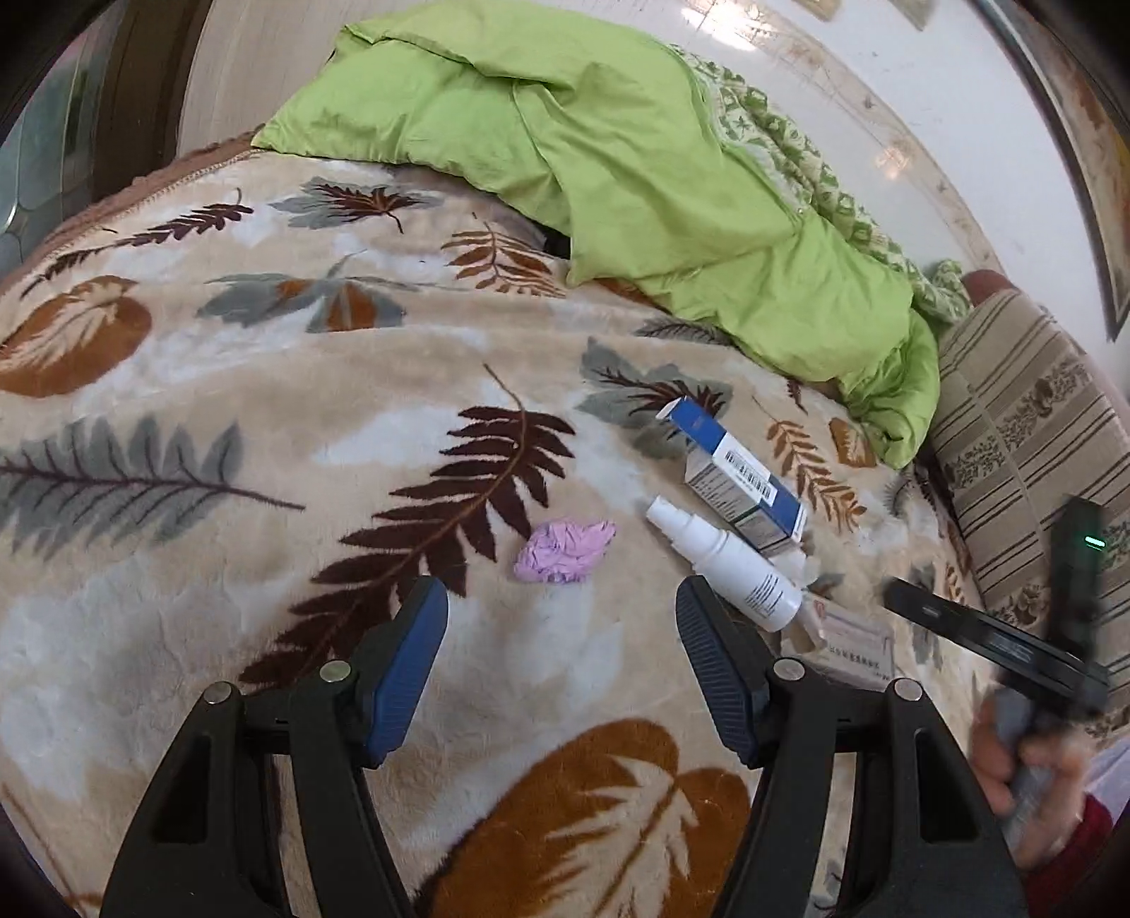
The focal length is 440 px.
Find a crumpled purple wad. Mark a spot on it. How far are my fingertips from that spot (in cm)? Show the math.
Where the fingertips would meet: at (562, 583), depth ~ 13.1 cm
Crumpled purple wad: at (564, 551), depth ~ 17.5 cm
Ahead = object depth - fingertip depth = 17.5 - 13.1 = 4.4 cm
Right of the fingertips ~ 0.1 cm
Down from the fingertips ~ -0.2 cm
Distance = sqrt(ahead**2 + right**2 + down**2) = sqrt(4.4**2 + 0.1**2 + (-0.2)**2) = 4.4 cm
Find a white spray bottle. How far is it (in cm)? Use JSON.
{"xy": [727, 565], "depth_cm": 20.7}
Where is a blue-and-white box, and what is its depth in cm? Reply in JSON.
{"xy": [738, 473], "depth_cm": 23.9}
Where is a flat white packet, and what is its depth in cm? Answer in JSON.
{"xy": [851, 639], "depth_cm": 21.8}
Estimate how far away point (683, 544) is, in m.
0.217
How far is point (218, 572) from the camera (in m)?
0.113
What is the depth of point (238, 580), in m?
0.115
